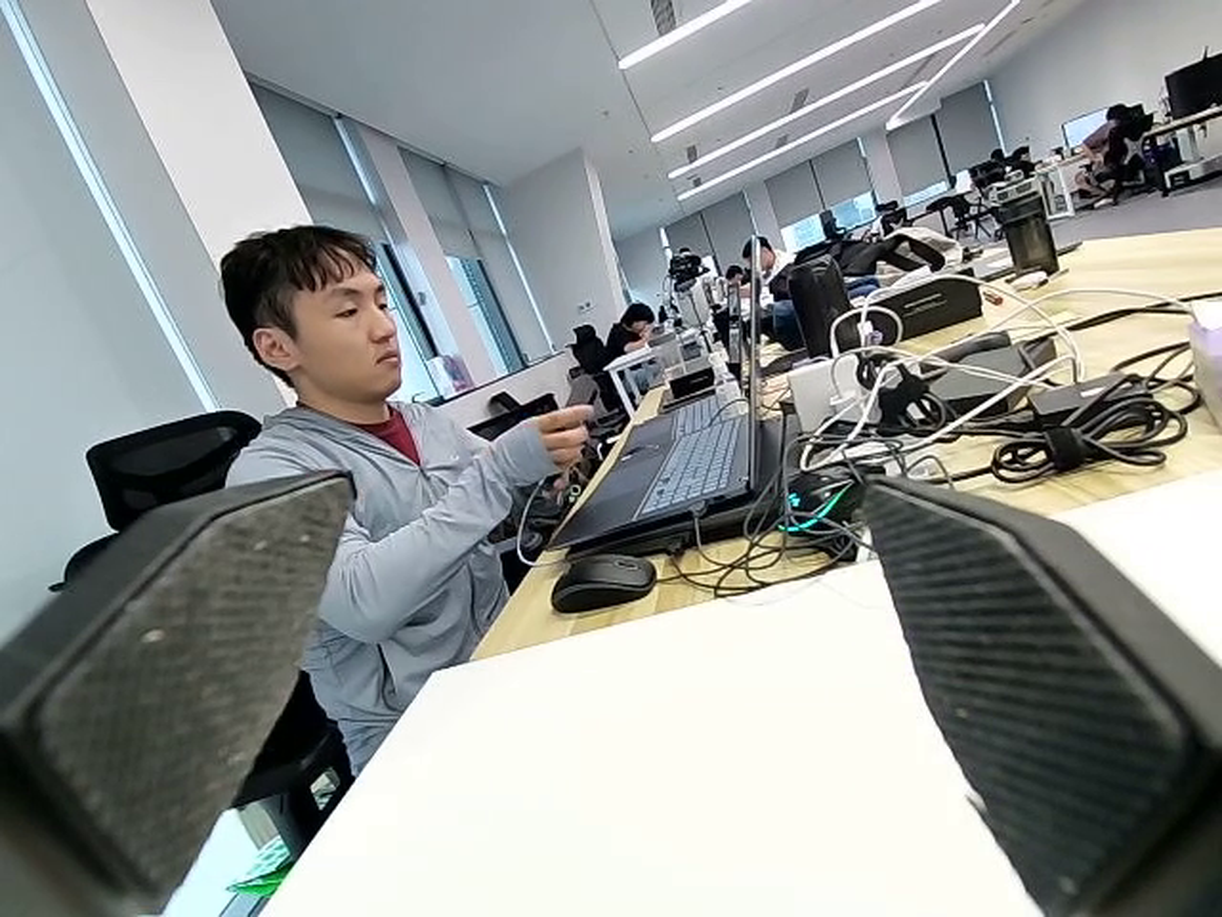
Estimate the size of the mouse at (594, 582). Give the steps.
Physical size: about 10.9 cm
Endpoints: (553, 591), (654, 570)
Size in the image = sqrt((654 - 553)^2 + (591 - 570)^2) = 103 px
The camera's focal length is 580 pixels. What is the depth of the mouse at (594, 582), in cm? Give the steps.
Distance from the camera = focal length * physical size / size in the image = 580 * 10.9 / 103 = 61.4 cm
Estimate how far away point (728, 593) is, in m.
0.52
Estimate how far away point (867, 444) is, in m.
0.61
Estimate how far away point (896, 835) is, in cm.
24.9
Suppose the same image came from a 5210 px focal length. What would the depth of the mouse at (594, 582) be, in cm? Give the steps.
Distance from the camera = focal length * physical size / size in the image = 5210 * 10.9 / 103 = 551.3 cm
